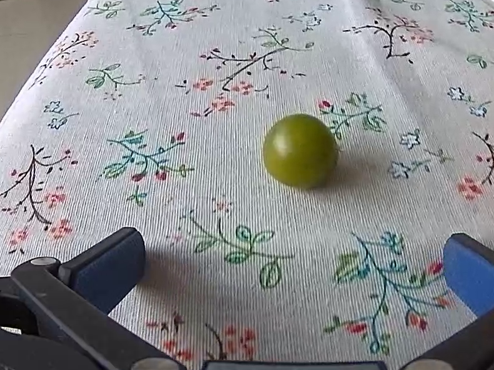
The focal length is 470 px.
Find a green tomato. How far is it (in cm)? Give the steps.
Position in the image: (299, 147)
Edge pixels: (269, 130), (331, 172)
Size in the image = √((331 − 269)² + (172 − 130)²) = 75 px
True size ≈ 2.7 cm
Depth = focal length × true size / size in the image = 470 × 2.7 / 75 = 16.9 cm
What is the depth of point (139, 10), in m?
0.288
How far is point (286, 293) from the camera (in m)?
0.141
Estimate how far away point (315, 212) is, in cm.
16.6
